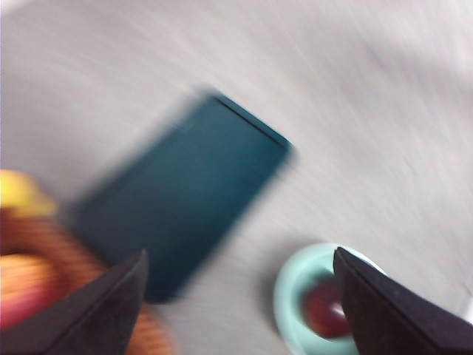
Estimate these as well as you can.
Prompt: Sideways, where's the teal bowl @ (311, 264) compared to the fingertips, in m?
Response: 0.078m to the right

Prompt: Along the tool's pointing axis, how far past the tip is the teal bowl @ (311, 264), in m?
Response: 0.219m

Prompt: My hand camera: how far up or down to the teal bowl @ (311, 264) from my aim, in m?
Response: 0.155m down

